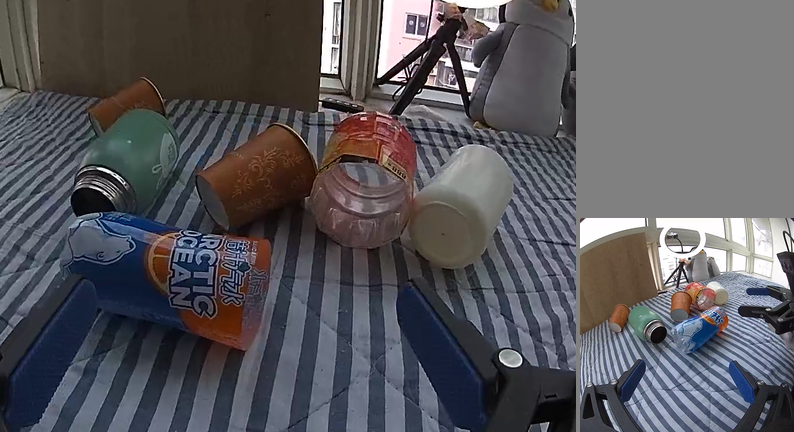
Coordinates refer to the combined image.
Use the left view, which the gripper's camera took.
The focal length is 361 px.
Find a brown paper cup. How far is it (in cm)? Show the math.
Location: (255, 178)
Edges: (237, 147), (276, 210)
Size in the image = √((276 - 237)² + (210 - 147)²) = 74 px
True size ≈ 6.1 cm
Depth = focal length · true size / size in the image = 361 · 6.1 / 74 = 29.8 cm
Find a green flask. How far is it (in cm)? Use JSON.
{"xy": [132, 166], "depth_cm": 28.7}
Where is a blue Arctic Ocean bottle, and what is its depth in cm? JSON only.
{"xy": [172, 282], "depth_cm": 18.3}
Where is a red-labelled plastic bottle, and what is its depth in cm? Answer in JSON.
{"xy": [365, 178], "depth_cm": 24.8}
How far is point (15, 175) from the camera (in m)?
0.381
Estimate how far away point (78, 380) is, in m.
0.175
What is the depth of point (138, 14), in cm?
55.7
